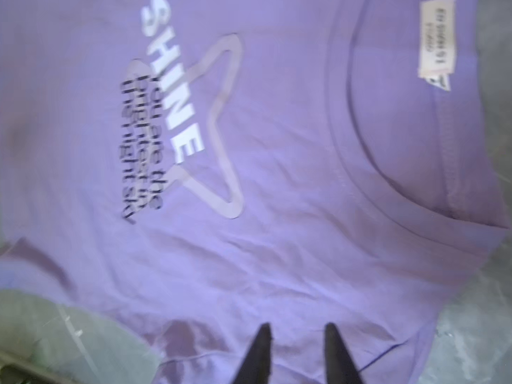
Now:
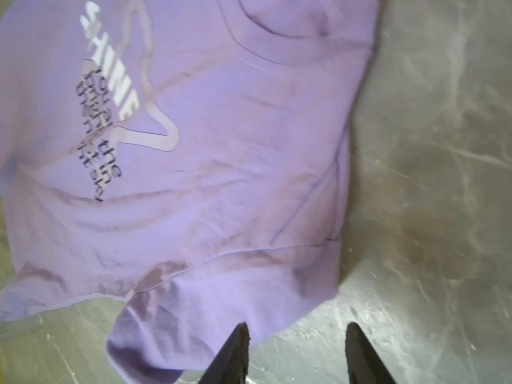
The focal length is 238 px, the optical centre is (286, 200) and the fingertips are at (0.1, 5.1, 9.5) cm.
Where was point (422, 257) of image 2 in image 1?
[507, 261]
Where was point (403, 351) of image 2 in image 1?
[466, 344]
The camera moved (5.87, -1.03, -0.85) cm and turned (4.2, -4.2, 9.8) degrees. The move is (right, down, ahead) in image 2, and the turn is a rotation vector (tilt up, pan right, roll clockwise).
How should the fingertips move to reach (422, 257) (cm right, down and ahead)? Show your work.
In image 1: (507, 261)
Lens distortion: small
Without the rotation = (507, 261) rotated by (-4.2, 4.2, -9.8) degrees = (556, 241)
Disparity in x = 556 − 422 = 134 px
Pixels from centre = 556 − 286 = 270 px
Depth = (focal length × move right − pixels from centre × move ahead) / disparity = (238 × 5.87 − 270 × (-0.85)) / 134 = (1397.06 − (-229.5)) / 134 = 1626.56 / 134 = 12.1 cm
Right of the camera ≈ 6.9 cm
Down from the camera ≈ 2.7 cm
From the fingertips = (right, down, depth) − fingertips = (6.9, 2.7, 12.1) − (0.1, 5.1, 9.5) = (6.8, -2.4, 2.6) cm
Would the fingertips close on that exact spot? no
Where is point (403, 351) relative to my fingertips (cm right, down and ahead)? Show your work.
In image 1: (466, 344)
Lens distortion: small
Without the rotation = (466, 344) rotated by (-4.2, 4.2, -9.8) degrees = (531, 341)
Disparity in x = 531 − 403 = 128 px
Pixels from centre = 531 − 286 = 245 px
Depth = (focal length × move right − pixels from centre × move ahead) / disparity = (238 × 5.87 − 245 × (-0.85)) / 128 = (1397.06 − (-208.25)) / 128 = 1605.31 / 128 = 12.5 cm
Right of the camera ≈ 6.2 cm
Down from the camera ≈ 7.4 cm
From the fingertips = (right, down, depth) − fingertips = (6.2, 7.4, 12.5) − (0.1, 5.1, 9.5) = (6.1, 2.3, 3.0) cm
Would the fingertips close on that exact spot? no
